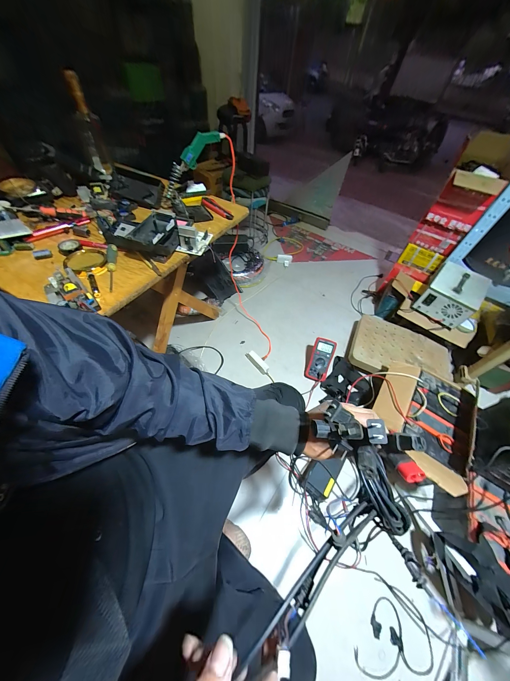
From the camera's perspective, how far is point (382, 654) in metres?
0.571

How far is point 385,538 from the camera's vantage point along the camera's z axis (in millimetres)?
704

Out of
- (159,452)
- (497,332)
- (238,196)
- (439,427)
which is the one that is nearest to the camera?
(159,452)

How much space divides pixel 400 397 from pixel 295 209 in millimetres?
1556

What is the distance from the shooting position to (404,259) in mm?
1235

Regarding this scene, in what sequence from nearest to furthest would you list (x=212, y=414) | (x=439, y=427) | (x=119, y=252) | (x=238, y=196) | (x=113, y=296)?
(x=212, y=414)
(x=113, y=296)
(x=119, y=252)
(x=439, y=427)
(x=238, y=196)

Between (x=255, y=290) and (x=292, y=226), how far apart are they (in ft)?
2.619

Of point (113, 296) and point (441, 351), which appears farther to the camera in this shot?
point (441, 351)

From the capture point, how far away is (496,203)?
879 millimetres

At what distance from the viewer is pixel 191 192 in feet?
2.561

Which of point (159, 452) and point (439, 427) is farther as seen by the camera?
point (439, 427)

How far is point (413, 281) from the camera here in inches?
46.70

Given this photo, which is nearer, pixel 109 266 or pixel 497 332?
pixel 109 266

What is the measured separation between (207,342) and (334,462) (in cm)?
72.3

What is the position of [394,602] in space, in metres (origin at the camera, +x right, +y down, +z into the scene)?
(0.379, 0.713, 0.625)

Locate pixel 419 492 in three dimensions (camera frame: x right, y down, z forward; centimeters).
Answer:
(55.5, 51.3, 77.8)

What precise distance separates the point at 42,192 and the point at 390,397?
4.158 feet

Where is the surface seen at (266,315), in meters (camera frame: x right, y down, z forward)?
(0.060, -0.138, 1.255)

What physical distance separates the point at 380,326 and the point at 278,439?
98.9 cm

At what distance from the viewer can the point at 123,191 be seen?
2.355 feet

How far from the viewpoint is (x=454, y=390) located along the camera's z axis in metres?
0.814

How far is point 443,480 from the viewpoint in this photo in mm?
603

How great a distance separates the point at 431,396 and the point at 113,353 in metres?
0.953
